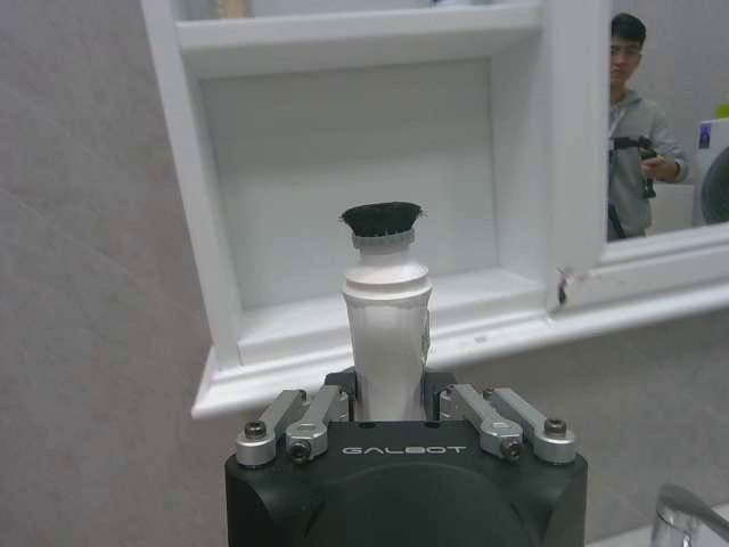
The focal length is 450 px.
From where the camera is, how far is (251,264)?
0.428 meters

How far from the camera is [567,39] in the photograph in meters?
0.336

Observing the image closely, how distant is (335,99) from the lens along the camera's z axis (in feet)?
1.350

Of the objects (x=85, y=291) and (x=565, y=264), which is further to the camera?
(x=85, y=291)

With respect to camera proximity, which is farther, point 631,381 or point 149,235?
point 631,381

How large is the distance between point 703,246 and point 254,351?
0.409 meters

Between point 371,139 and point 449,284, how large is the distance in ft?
0.521

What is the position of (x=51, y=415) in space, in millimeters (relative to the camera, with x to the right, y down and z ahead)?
(-304, 131, 429)

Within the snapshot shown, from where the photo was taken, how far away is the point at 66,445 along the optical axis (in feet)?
1.438

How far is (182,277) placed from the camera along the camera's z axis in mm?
425

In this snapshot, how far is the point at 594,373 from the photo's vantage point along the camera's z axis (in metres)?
0.544

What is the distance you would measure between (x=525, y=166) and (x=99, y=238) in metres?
0.391

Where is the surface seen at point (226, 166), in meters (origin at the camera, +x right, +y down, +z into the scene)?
(-0.126, -0.102, 0.403)

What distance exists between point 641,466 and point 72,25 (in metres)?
0.799

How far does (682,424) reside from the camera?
1.958 ft

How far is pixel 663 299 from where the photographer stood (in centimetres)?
40.8

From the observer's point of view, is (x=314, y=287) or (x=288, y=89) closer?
(x=288, y=89)

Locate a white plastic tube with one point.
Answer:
(386, 331)
